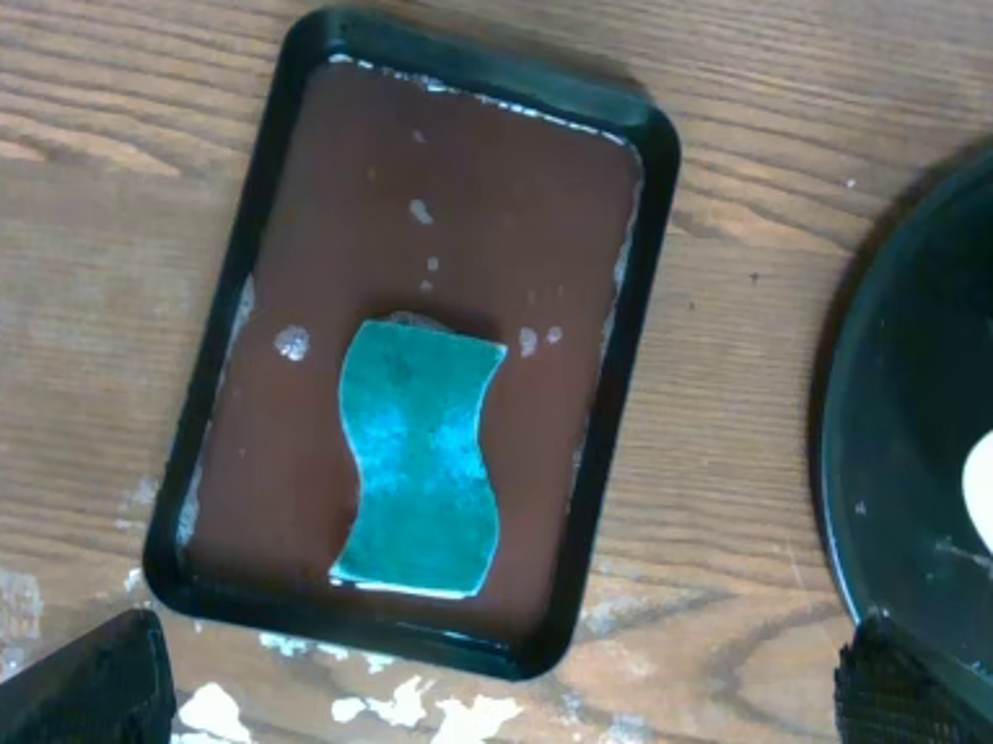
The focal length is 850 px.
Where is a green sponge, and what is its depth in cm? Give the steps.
Position in the image: (416, 377)
Edges: (411, 593), (426, 326)
Size in pixels = √((426 − 411)² + (593 − 326)²) = 267 px
Actual size ≈ 12.2 cm
Distance = focal length × actual size ÷ size in pixels = 850 × 12.2 ÷ 267 = 38.8 cm
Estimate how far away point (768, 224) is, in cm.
44.4
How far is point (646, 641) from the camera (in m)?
0.42
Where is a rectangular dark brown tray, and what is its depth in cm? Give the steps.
Position in the image: (340, 32)
Edges: (345, 643), (493, 52)
Size in pixels = √((493 − 345)² + (643 − 52)²) = 609 px
Actual size ≈ 28.4 cm
Distance = focal length × actual size ÷ size in pixels = 850 × 28.4 ÷ 609 = 39.6 cm
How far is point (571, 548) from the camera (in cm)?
40.3
